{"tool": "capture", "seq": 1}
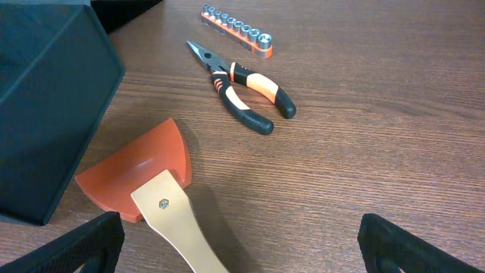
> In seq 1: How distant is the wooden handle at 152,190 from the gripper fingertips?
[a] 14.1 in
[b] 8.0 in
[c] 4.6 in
c
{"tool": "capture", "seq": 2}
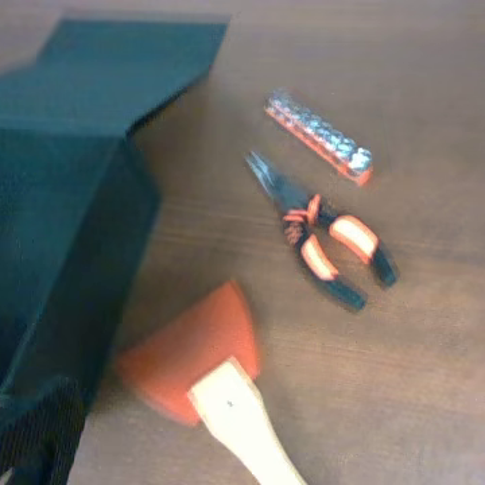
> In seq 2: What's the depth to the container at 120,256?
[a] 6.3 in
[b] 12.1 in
b
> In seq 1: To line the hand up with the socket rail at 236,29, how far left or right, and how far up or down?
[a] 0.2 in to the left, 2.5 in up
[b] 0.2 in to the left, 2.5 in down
a
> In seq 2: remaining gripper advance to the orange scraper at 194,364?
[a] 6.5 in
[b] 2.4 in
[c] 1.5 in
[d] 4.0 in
a
